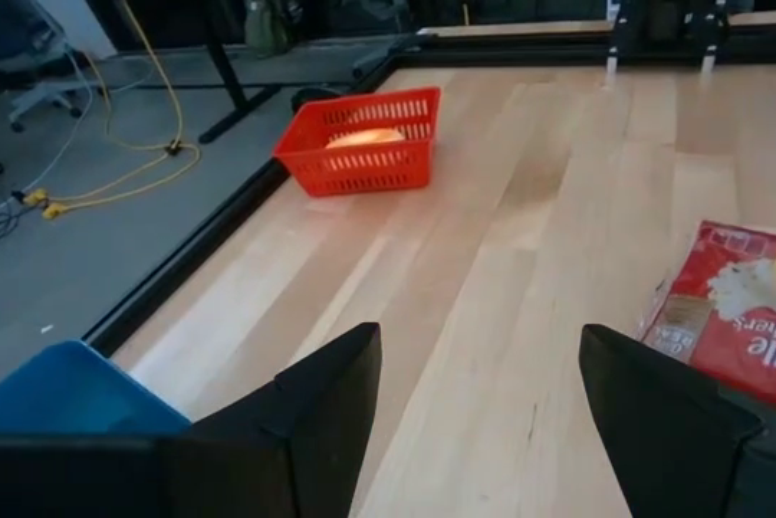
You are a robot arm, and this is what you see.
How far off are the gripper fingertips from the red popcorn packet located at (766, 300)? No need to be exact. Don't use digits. ten inches
